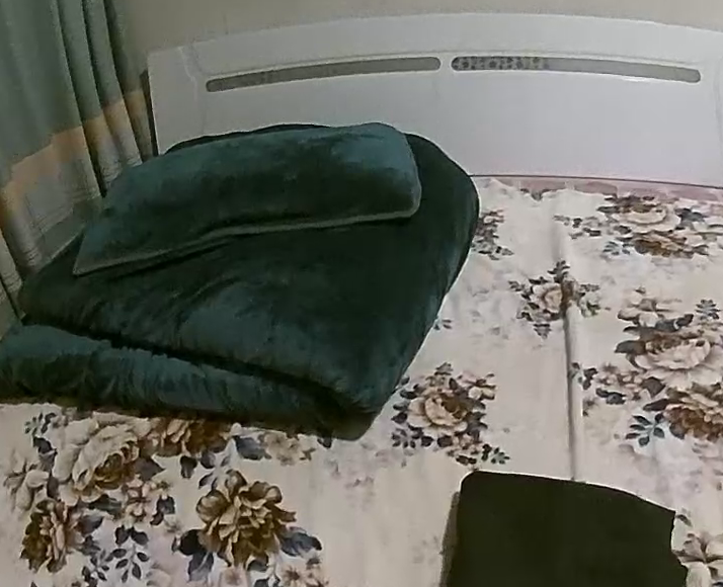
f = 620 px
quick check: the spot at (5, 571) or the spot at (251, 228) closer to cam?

spot at (5, 571)

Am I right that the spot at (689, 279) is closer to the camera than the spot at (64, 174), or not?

Yes.

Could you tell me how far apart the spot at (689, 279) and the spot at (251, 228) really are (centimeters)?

88.4

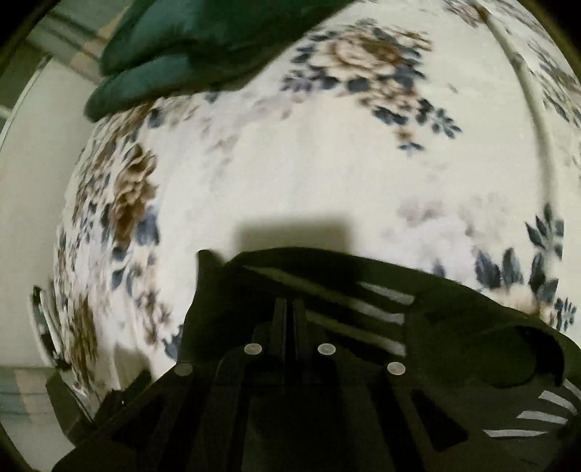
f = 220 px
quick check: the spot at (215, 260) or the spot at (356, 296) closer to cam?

spot at (356, 296)

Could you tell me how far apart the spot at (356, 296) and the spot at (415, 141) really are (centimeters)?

13.0

